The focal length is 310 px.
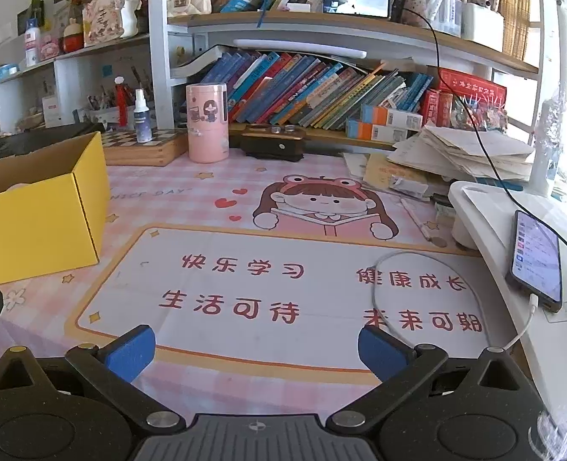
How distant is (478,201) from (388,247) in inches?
5.78

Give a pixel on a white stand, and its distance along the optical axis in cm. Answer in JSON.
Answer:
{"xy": [492, 235], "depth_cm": 31.9}

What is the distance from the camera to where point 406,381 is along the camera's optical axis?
0.224 ft

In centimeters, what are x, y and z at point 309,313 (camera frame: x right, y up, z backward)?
(2.5, -7.8, -29.1)

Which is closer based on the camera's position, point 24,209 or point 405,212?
point 24,209

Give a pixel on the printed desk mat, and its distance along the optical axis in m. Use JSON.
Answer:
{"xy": [267, 293], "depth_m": 0.313}

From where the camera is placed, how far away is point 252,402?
0.682 ft

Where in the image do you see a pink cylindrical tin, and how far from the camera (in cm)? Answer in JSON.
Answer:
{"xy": [207, 123], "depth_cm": 59.3}

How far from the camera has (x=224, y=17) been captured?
1.935 ft

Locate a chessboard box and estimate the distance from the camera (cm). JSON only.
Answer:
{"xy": [144, 149], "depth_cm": 60.1}

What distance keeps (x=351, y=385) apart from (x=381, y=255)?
19.2 centimetres

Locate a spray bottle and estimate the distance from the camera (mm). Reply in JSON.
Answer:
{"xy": [142, 117], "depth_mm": 587}

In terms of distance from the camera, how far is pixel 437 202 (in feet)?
1.658

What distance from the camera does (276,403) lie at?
20.8 centimetres

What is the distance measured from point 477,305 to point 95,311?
412mm

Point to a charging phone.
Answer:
[535,259]

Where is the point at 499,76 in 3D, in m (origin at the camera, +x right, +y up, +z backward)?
(0.700, 0.500, -0.746)

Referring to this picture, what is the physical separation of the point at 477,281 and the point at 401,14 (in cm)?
59.8

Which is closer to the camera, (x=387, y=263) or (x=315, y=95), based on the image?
(x=387, y=263)

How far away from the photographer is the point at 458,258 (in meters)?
0.382

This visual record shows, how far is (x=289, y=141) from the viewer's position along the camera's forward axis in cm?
63.7

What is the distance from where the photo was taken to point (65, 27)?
2.145 feet

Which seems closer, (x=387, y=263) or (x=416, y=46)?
(x=387, y=263)
